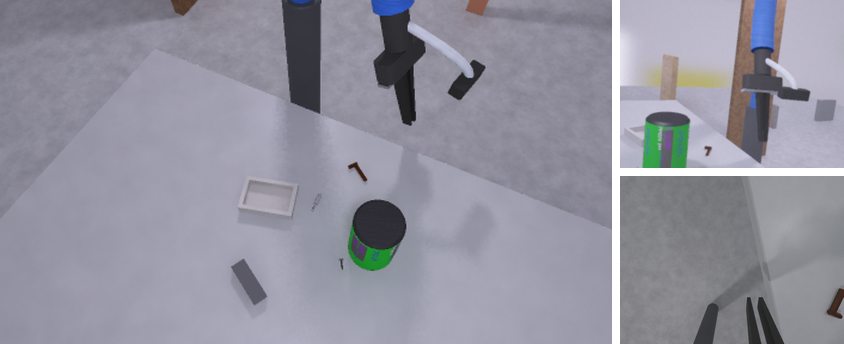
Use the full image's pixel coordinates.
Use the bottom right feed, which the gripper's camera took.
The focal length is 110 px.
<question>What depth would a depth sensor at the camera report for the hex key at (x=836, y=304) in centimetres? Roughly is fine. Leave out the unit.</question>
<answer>15</answer>
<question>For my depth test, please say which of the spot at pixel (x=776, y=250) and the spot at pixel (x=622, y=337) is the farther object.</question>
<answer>spot at pixel (x=622, y=337)</answer>
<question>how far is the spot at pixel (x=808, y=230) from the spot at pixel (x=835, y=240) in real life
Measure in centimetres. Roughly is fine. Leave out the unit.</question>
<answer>4</answer>
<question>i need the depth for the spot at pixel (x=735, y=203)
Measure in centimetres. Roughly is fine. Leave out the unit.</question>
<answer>78</answer>
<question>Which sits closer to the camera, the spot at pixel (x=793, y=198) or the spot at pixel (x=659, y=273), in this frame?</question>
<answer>spot at pixel (x=793, y=198)</answer>
